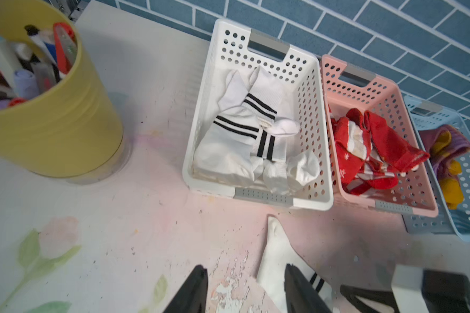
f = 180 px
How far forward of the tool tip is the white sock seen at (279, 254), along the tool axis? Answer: About 13.2 cm along the axis.
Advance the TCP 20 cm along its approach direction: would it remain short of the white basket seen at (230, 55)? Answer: yes
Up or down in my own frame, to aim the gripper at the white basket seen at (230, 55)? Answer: It's up in the gripper's frame.
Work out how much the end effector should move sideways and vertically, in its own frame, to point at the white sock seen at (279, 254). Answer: You'd move 5.3 cm to the right and 16.1 cm down.
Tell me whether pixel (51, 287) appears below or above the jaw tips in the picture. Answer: Pixel (51, 287) appears below the jaw tips in the picture.
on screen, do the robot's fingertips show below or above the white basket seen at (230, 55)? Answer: In the 2D image, the robot's fingertips are below the white basket seen at (230, 55).
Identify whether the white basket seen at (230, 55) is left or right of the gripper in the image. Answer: Left, I think.
